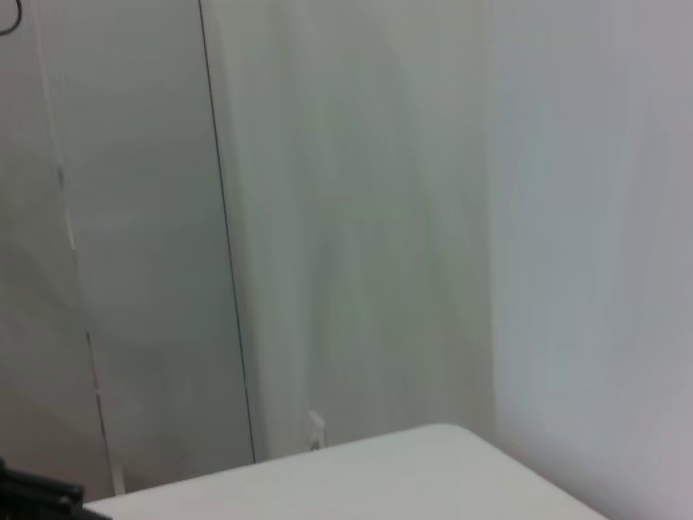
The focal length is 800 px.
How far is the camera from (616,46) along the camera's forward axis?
21.18 inches

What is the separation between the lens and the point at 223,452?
1.941 m

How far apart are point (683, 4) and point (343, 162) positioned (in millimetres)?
599

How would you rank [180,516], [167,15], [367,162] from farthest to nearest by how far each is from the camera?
1. [167,15]
2. [367,162]
3. [180,516]

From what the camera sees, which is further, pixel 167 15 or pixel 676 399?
pixel 167 15

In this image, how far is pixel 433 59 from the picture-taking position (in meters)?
0.793

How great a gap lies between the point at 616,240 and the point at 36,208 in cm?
149.0

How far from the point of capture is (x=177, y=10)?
1670mm

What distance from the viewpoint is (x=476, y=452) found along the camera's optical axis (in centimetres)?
73.0

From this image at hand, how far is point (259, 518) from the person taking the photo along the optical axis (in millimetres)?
631

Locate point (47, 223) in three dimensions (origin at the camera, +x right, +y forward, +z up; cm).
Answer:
(-66.1, 179.3, 8.1)

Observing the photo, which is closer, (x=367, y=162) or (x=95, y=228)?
(x=367, y=162)

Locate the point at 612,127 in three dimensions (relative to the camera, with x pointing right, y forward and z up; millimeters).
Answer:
(181, 557, 90)

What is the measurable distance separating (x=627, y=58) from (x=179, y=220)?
4.529 ft

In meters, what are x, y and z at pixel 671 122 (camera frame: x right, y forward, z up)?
(0.201, 0.508, 0.085)

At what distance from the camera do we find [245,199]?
151.8 centimetres

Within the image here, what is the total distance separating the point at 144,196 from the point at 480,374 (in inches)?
45.95

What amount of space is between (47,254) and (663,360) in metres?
1.541

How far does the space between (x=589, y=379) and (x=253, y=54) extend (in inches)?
34.60

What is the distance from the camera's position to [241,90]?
1.417 metres

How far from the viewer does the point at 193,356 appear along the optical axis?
6.178ft

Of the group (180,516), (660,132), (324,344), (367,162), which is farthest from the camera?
(324,344)

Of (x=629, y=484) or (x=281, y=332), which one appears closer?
(x=629, y=484)
